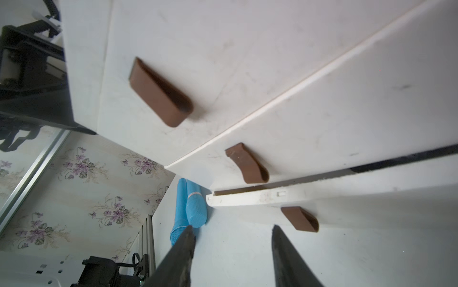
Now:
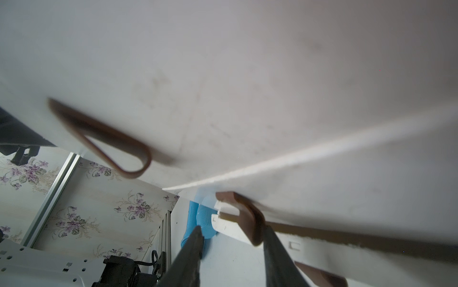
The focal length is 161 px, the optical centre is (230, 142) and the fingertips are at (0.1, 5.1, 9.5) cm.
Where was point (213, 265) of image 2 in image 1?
[204, 250]
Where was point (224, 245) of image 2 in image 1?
[214, 230]
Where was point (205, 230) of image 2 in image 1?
[195, 220]
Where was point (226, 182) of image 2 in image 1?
[240, 130]
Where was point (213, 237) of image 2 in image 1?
[202, 226]
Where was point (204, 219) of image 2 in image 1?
[195, 208]
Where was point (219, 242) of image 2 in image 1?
[209, 229]
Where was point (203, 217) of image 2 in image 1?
[194, 206]
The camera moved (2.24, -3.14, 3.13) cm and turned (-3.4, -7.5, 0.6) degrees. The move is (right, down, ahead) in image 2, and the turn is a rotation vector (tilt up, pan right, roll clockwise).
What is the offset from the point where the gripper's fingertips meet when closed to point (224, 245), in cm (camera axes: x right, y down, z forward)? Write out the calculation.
Same point in image 1: (214, 230)
Lens distortion: small
Corrected for the turn = (214, 230) rotated by (3.4, 7.5, -0.6) degrees = (236, 218)
Shift in y = 218 - 245 = -27 px
Pixels from centre = 218 - 142 = 76 px
Depth = (focal length · move down - pixels from centre · move ahead) / shift = (161 · (-3.14) - 76 · 3.13) / (-27) = (-505.54 - 237.88) / (-27) = -743.42 / (-27) = 27.5 cm
Right of the camera ≈ -1.0 cm
Down from the camera ≈ 16.4 cm
Offset = (right, down, depth) - fingertips = (-1.0, 16.4, 27.5) - (0.1, 5.1, 9.5) = (-1.1, 11.3, 18.0) cm
If I closed now, would that point be between the fingertips? no
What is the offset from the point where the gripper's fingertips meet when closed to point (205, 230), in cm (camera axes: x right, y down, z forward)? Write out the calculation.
Same point in image 1: (195, 220)
Lens distortion: small
Corrected for the turn = (195, 220) rotated by (3.4, 7.5, -0.6) degrees = (218, 207)
Shift in y = 207 - 230 = -23 px
Pixels from centre = 207 - 142 = 65 px
Depth = (focal length · move down - pixels from centre · move ahead) / shift = (161 · (-3.14) - 65 · 3.13) / (-23) = (-505.54 - 203.45) / (-23) = -708.99 / (-23) = 30.8 cm
Right of the camera ≈ -4.9 cm
Down from the camera ≈ 15.7 cm
Offset = (right, down, depth) - fingertips = (-4.9, 15.7, 30.8) - (0.1, 5.1, 9.5) = (-5.0, 10.6, 21.3) cm
If I closed now, would that point be between the fingertips? no
